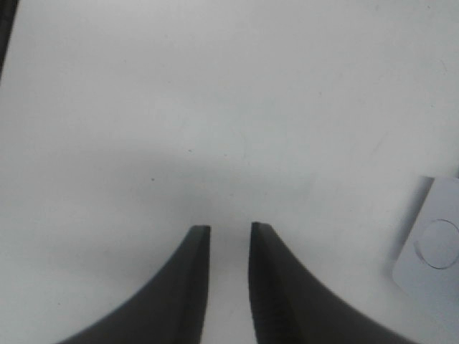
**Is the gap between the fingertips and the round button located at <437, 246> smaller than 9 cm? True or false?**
false

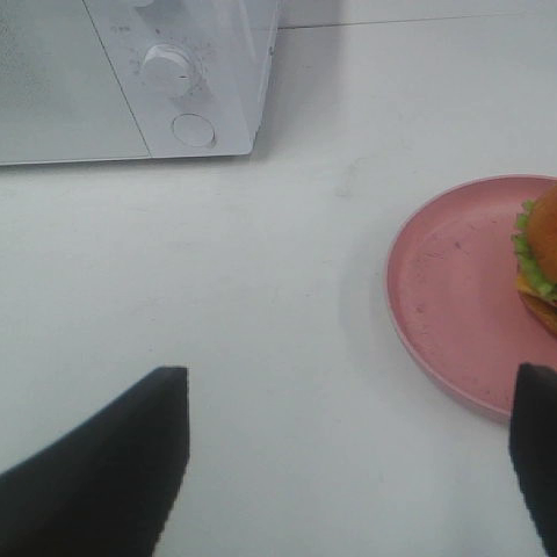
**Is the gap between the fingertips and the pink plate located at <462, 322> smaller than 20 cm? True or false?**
false

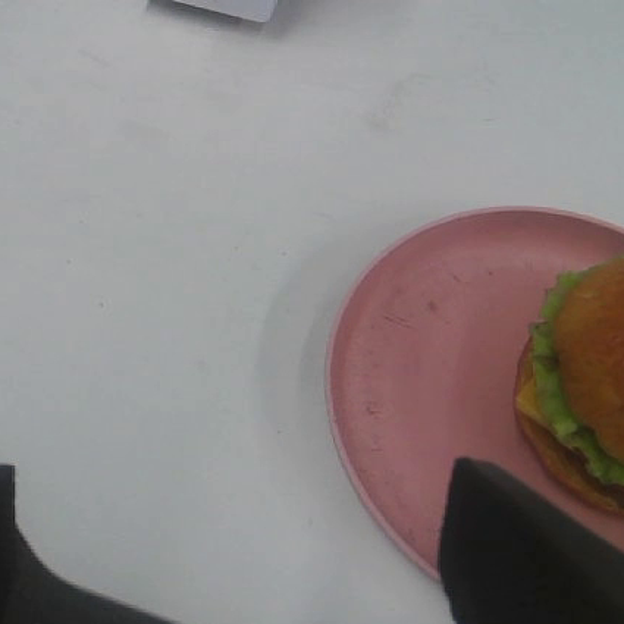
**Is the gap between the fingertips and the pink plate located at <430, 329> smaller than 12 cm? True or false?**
false

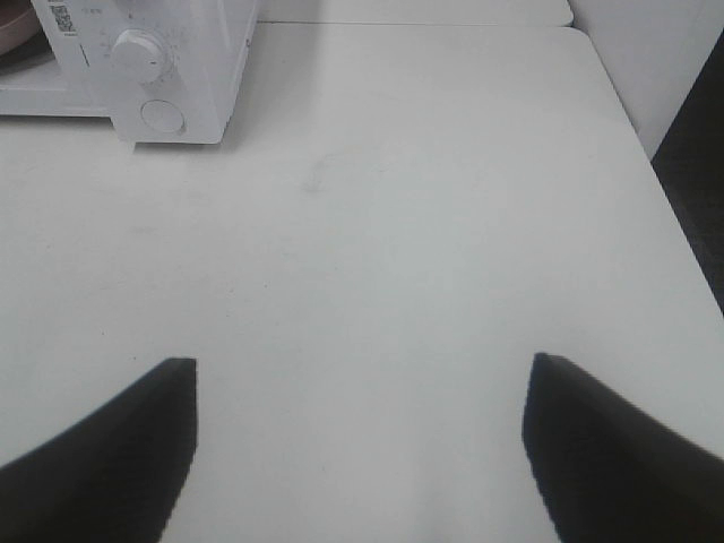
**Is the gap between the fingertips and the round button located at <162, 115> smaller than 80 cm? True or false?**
true

